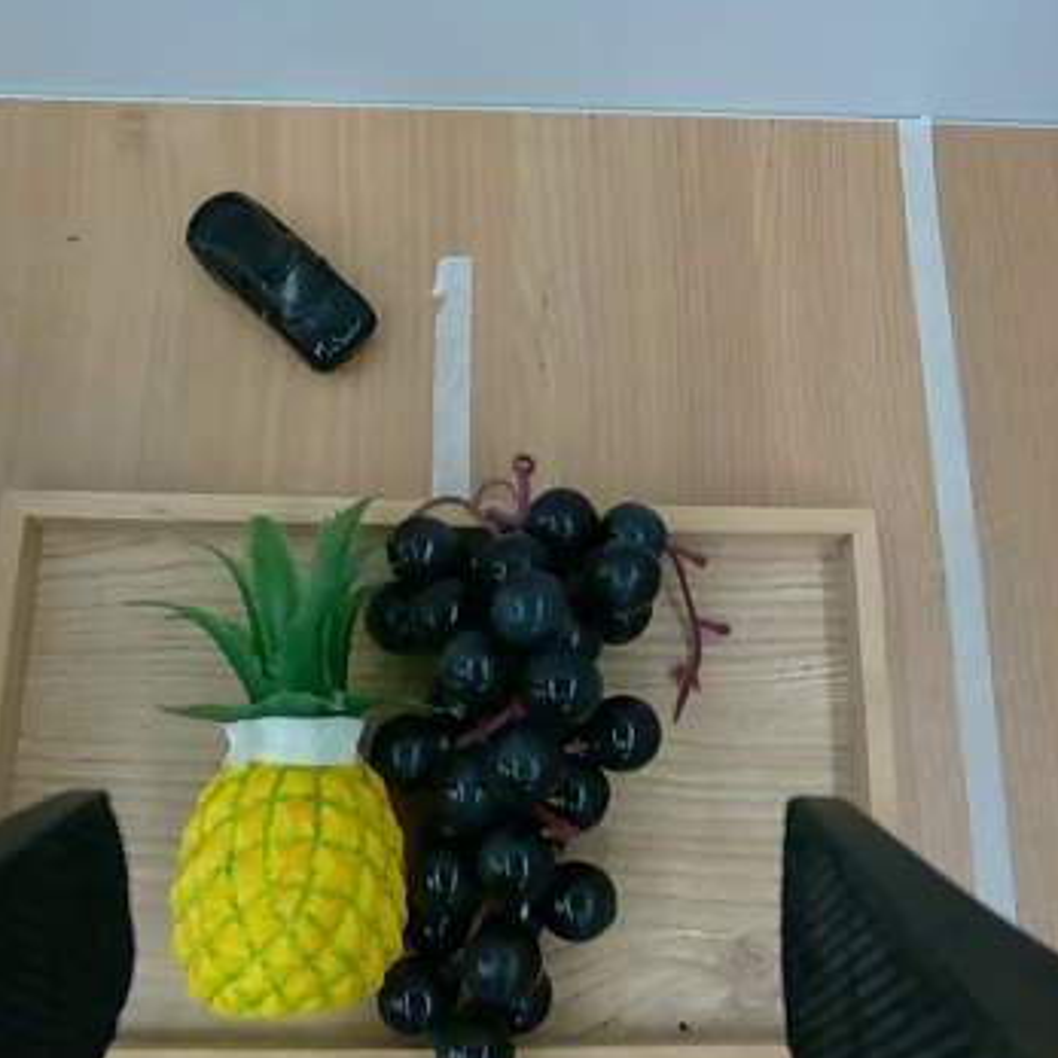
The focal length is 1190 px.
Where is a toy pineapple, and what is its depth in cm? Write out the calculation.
Position in the image: (291, 846)
Opposite edges: (264, 520), (295, 1012)
Apparent span = √((295 − 264)² + (1012 − 520)²) = 493 px
True span ≈ 12.3 cm
Distance from the camera = focal length × true span / apparent span = 1190 × 12.3 / 493 = 29.7 cm
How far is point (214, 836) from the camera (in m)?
0.29
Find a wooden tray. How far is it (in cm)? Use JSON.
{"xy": [678, 995], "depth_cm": 33.9}
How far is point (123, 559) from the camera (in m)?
0.36
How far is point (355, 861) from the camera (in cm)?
29.5
